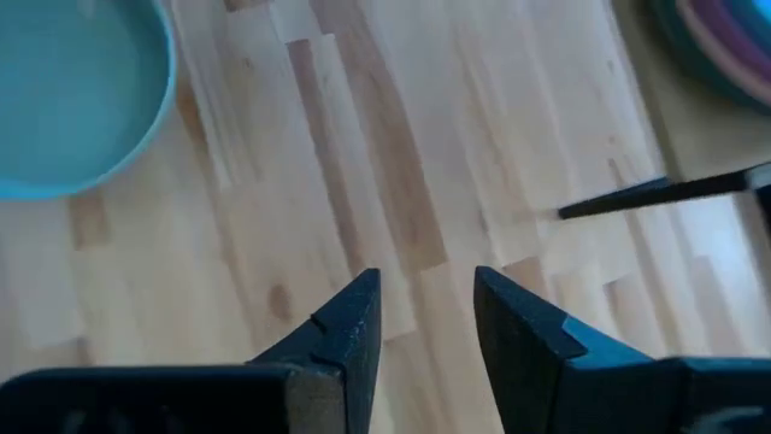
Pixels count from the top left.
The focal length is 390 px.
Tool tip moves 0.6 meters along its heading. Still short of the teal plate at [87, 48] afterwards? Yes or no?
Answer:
No.
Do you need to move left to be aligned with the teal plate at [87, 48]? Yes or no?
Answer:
Yes.
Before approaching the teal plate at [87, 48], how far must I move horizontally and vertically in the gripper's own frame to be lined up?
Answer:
0.270 meters left, then 0.075 meters up.
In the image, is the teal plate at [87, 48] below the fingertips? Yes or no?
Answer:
No.
